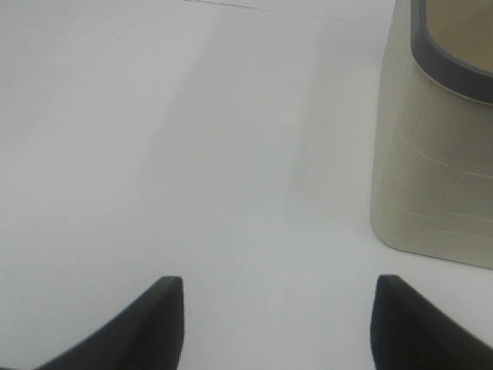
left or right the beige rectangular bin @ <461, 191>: Right
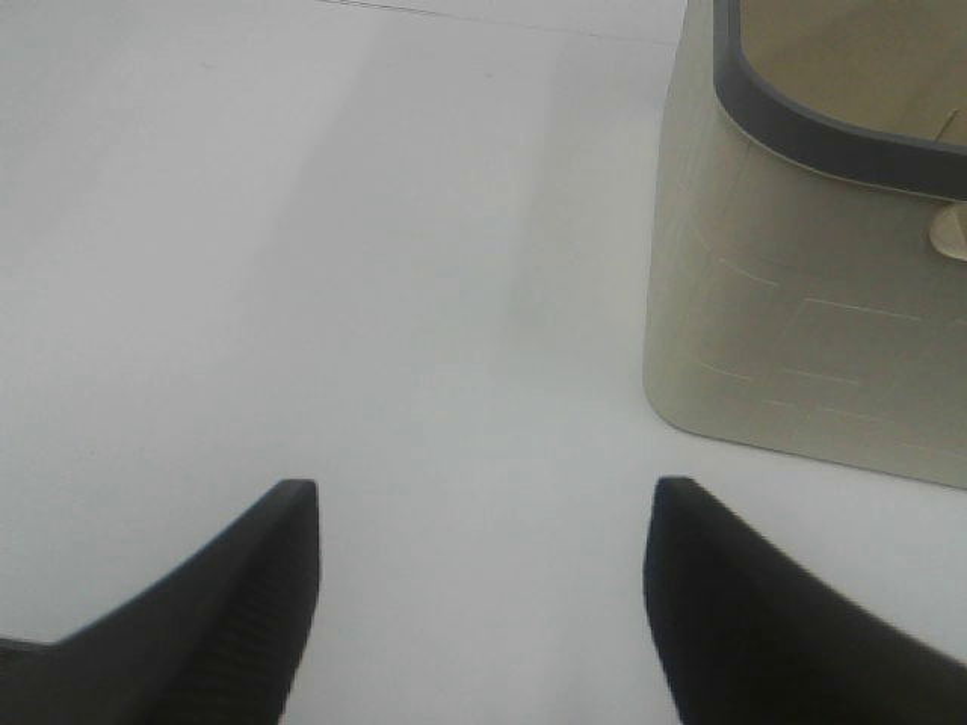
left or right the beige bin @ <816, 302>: Right
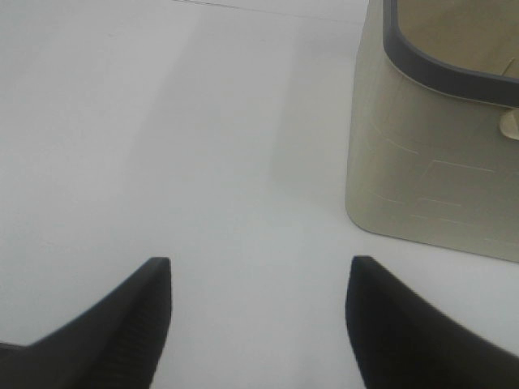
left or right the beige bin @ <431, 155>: Right
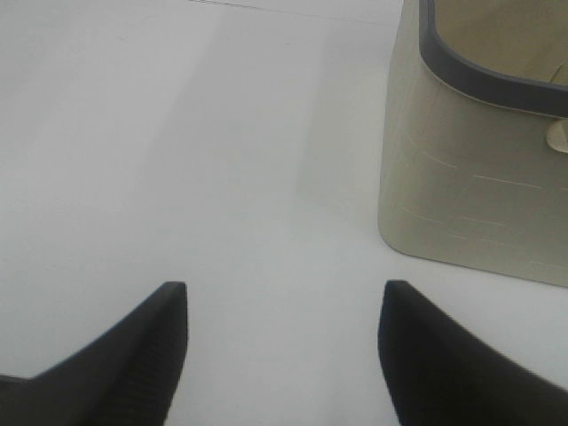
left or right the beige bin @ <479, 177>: Right
